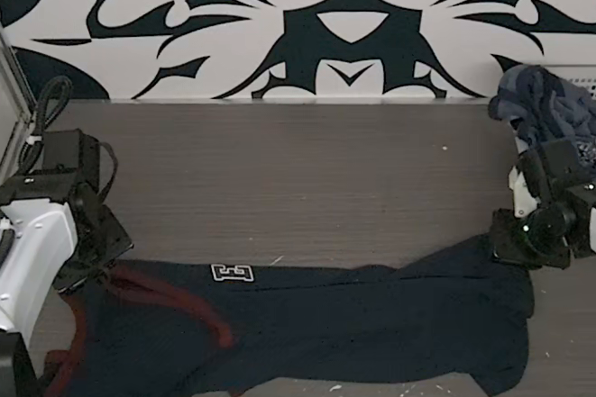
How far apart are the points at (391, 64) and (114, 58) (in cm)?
49.3
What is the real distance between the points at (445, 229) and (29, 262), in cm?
64.8
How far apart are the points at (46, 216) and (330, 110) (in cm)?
71.2
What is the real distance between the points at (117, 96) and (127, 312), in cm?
47.3
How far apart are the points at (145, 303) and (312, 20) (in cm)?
53.4
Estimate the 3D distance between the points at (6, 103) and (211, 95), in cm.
36.8
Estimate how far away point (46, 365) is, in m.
0.92
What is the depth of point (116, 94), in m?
1.27
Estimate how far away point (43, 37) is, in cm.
116.9
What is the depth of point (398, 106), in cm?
127.1
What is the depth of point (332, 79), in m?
1.25
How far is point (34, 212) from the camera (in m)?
0.60
